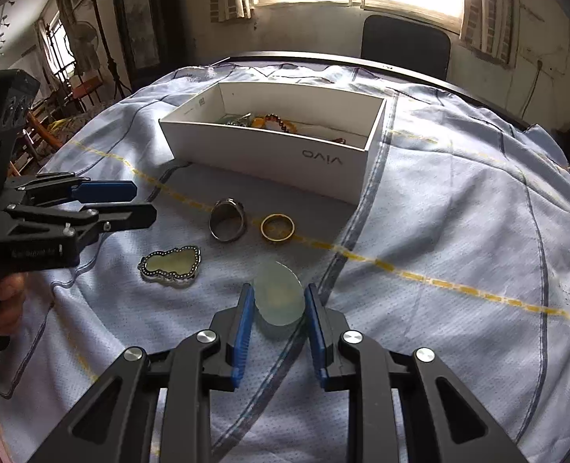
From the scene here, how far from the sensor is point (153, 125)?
244mm

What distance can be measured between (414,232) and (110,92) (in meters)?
2.637

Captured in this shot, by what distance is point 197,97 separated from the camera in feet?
0.704

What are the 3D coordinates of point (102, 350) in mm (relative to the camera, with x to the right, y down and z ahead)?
(-110, 72, 101)

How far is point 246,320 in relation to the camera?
94 millimetres

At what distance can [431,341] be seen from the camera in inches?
3.99

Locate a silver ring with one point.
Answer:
(228, 225)

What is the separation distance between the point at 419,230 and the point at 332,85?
0.281 meters

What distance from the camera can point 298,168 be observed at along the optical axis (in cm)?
16.0

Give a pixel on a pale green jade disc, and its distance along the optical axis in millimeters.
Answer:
(279, 307), 122 millimeters

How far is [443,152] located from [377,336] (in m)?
0.184

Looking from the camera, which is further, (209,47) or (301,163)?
(209,47)

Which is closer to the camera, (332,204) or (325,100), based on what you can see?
(332,204)

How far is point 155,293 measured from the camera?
0.426 feet

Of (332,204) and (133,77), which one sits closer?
(332,204)

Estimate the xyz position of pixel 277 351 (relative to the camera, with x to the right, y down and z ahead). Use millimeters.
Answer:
(-4, 60, 110)

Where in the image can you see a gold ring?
(277,227)

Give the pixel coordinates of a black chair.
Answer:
[404, 46]

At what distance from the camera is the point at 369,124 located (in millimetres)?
199

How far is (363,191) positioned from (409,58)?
1.115 metres

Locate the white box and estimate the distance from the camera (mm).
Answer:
[265,154], 163 mm

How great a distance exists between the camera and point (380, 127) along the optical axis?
0.567ft

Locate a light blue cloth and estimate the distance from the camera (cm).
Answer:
(457, 219), 14.6 cm
